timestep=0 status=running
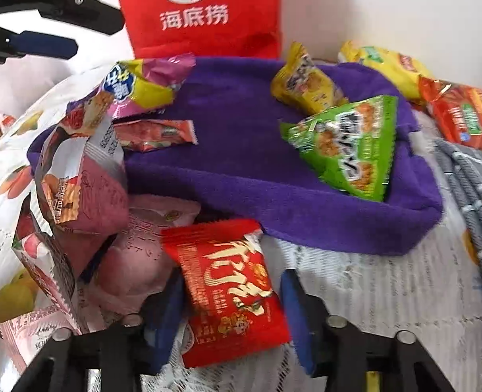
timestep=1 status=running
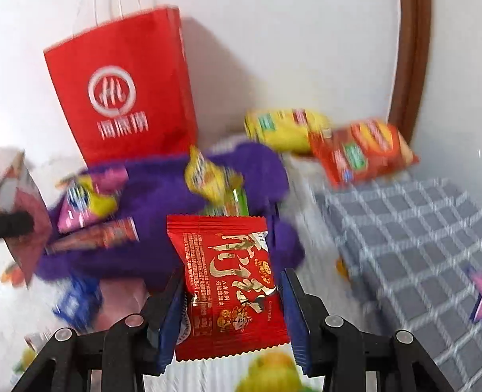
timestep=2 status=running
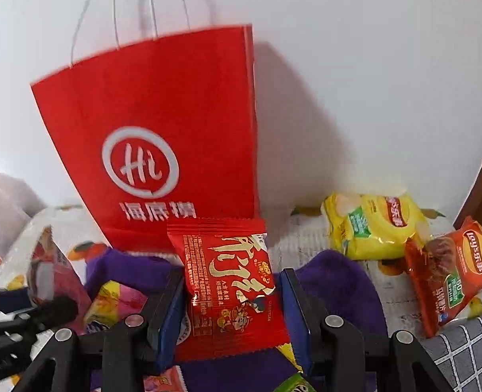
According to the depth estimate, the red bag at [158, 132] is 8.0 in from the camera.
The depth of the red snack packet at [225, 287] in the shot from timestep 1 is 4.1 in.
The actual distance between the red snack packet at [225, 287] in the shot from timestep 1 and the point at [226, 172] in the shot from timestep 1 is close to 9.3 in.
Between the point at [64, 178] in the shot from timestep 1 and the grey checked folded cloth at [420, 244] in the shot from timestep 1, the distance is 25.1 in.
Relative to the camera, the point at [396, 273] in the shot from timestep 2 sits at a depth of 10.9 in.
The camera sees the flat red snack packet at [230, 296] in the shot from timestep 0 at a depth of 4.1 in.
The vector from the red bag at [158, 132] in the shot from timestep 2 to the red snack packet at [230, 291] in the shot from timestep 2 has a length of 6.2 in.
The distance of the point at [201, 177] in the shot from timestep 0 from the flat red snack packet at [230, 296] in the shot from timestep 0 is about 2.4 in.
